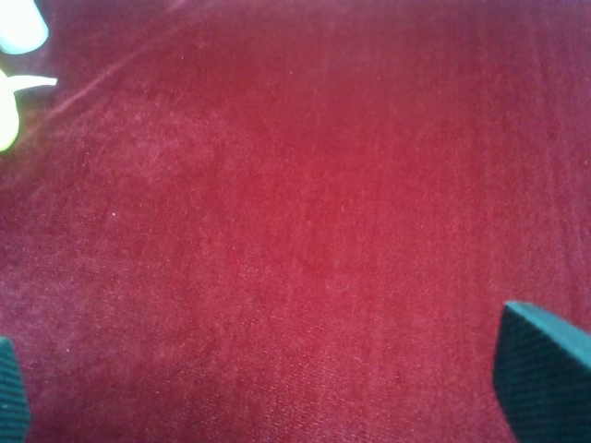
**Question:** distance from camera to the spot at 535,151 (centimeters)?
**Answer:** 45.0 cm

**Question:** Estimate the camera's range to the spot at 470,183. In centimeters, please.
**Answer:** 43.6 cm

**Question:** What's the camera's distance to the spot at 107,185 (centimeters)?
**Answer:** 44.8 cm

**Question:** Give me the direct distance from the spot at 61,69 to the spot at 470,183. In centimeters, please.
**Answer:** 37.4 cm

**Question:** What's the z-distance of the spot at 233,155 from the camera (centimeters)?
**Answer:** 45.9 cm

